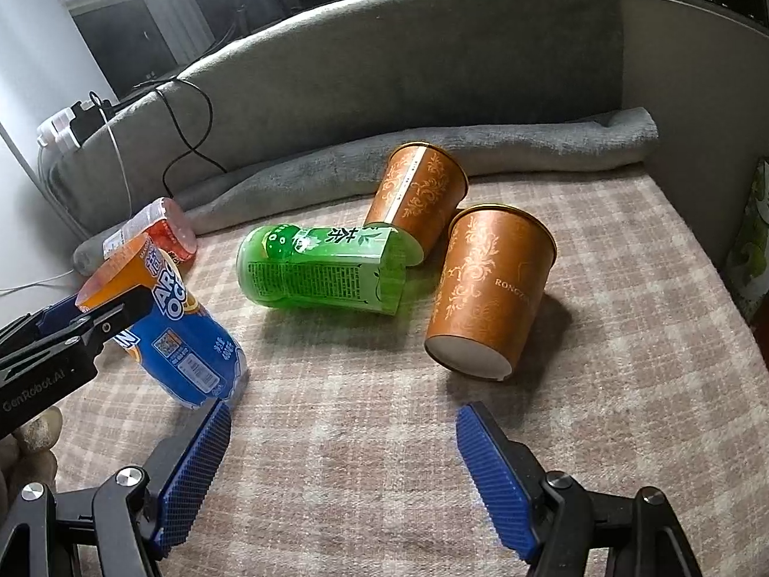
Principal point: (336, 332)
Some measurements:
**Express the location of the green bottle relative to the camera as a 3D vector in centimeters, with the axes being x right, y down, z forward.**
(-3.7, -3.0, 24.8)

